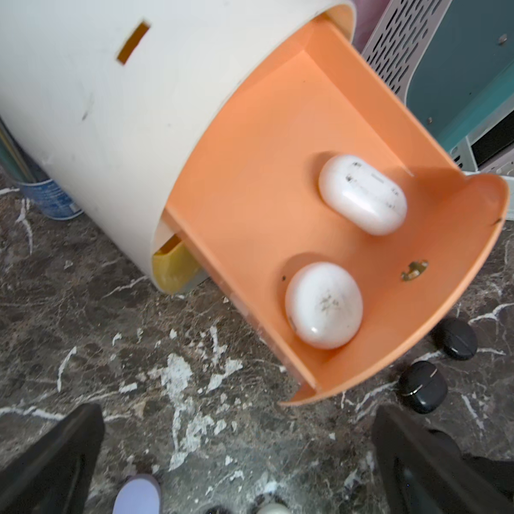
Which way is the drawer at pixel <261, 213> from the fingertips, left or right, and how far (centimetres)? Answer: 1.7 cm right
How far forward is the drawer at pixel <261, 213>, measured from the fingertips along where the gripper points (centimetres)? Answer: 12.2 cm
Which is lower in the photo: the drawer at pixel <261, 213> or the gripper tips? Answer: the gripper tips
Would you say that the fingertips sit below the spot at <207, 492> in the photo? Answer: no
